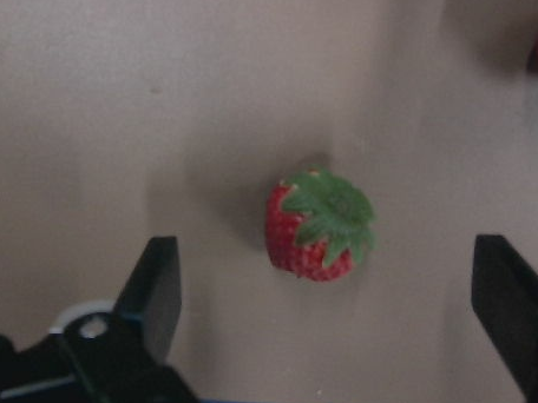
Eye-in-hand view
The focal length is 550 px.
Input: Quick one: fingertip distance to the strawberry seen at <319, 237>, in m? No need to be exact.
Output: The gap is 0.01 m.
